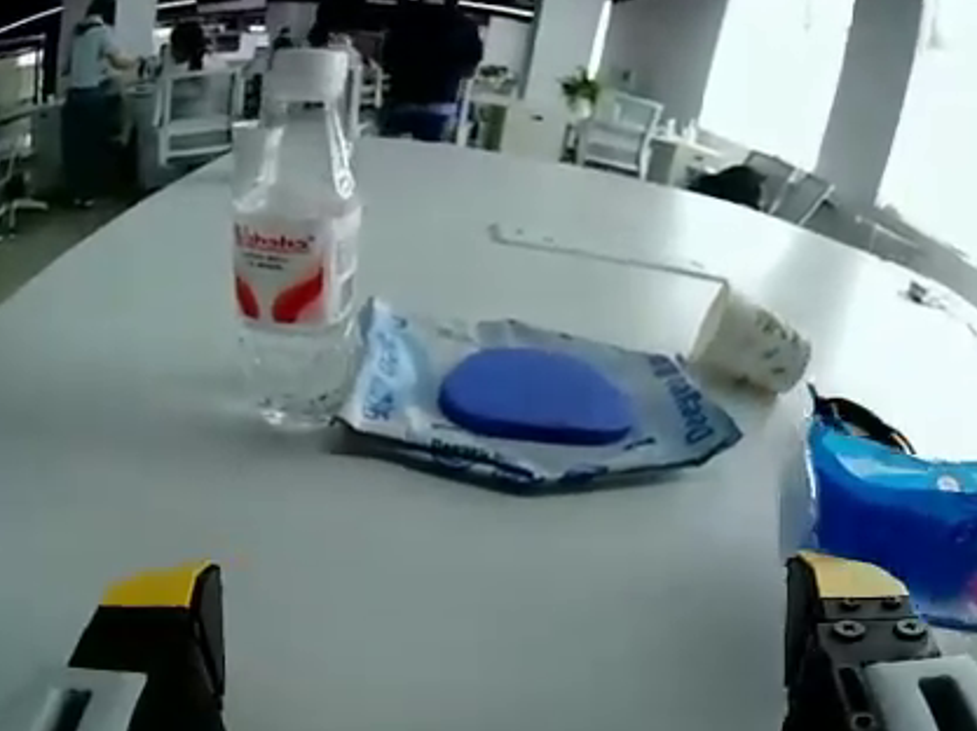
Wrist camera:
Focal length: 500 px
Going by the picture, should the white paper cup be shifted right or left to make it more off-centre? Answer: right
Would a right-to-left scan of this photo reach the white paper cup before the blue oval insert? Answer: yes
